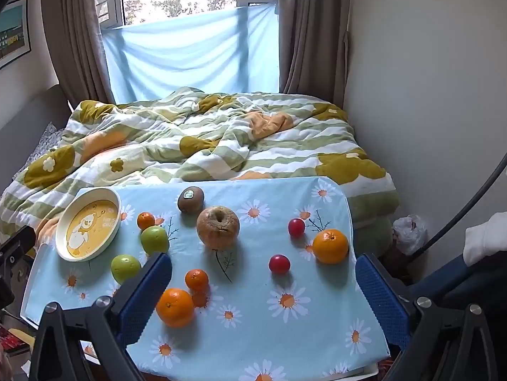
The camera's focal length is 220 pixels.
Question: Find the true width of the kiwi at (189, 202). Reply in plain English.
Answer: roughly 5.0 centimetres

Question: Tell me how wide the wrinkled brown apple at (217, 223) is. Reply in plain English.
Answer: Around 6.9 centimetres across.

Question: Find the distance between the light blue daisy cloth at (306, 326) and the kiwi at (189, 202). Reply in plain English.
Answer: Close to 29.6 centimetres.

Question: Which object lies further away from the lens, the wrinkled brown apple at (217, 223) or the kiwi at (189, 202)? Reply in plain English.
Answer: The kiwi is the farther one.

